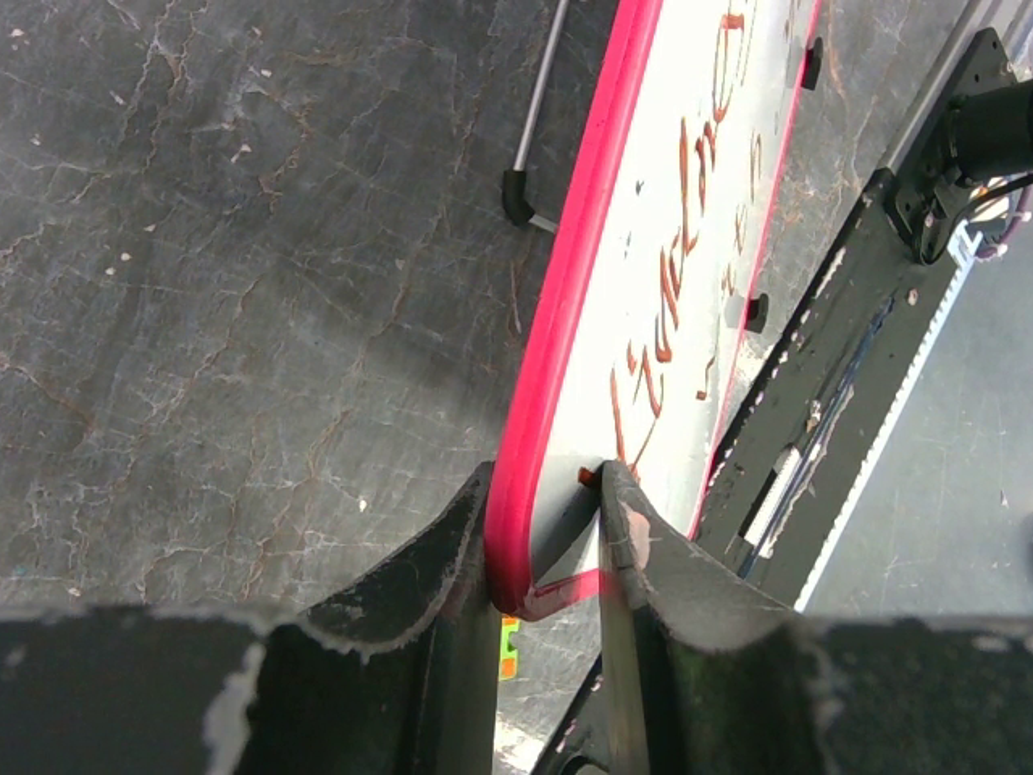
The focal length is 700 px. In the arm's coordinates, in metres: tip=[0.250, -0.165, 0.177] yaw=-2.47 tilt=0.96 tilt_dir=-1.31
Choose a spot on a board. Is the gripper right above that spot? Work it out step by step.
Board: pixel (635, 338)
Spot straight below the gripper: (351, 422)
Offset right in the image ~ 0.012 m
Offset up in the image ~ 0.029 m
Image right, in the arm's axes = (cos(yaw), sin(yaw)) = (cos(-2.47), sin(-2.47)) = (-0.783, -0.622)
Image up, in the arm's axes = (-sin(yaw), cos(yaw)) = (0.622, -0.783)
Move = offset right * image right + offset up * image up = 0.012 * (-0.783, -0.622) + 0.029 * (0.622, -0.783) = (0.009, -0.030) m
Target = tip + move = (0.250, -0.165) + (0.009, -0.030) = (0.259, -0.195) m
Length of the move = sqrt(0.009**2 + (-0.030)**2) = 0.031 m
Lined up (within 0.02 m)? 0.031 >= 0.02, so no
